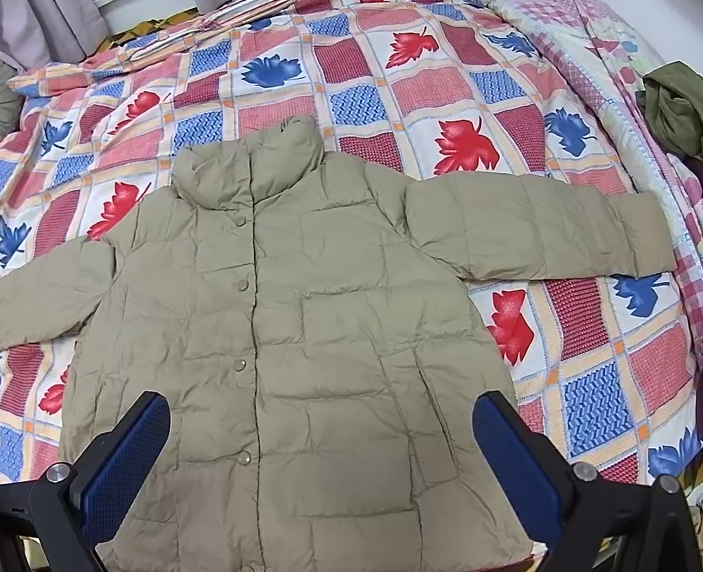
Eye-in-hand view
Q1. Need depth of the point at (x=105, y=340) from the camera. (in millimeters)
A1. Approximately 394 millimeters.

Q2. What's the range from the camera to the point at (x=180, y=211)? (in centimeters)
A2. The depth is 48.2 centimeters.

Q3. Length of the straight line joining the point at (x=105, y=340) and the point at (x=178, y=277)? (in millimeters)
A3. Close to 136 millimeters.

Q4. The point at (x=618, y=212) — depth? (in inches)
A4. It's about 18.0 inches away.

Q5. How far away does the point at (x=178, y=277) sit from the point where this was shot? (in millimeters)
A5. That's 441 millimeters.

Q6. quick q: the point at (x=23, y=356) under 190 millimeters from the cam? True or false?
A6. False

